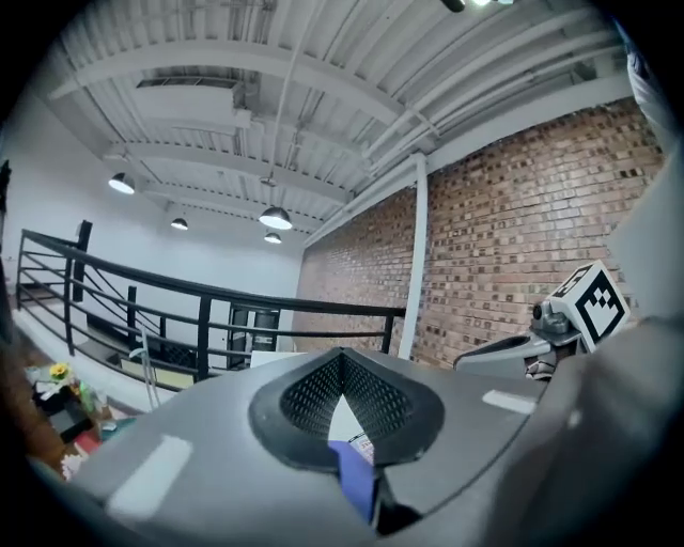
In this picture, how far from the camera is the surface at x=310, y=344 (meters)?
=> Roughly 3.709 m.
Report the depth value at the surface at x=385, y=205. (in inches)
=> Approximately 80.6 in.
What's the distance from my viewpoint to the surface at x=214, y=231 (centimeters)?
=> I'd estimate 452.8 cm.
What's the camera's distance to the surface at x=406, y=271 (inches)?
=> Looks like 60.5 in.
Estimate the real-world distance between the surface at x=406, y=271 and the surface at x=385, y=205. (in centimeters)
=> Best guess: 102.3 cm.
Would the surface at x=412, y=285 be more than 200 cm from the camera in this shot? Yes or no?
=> no
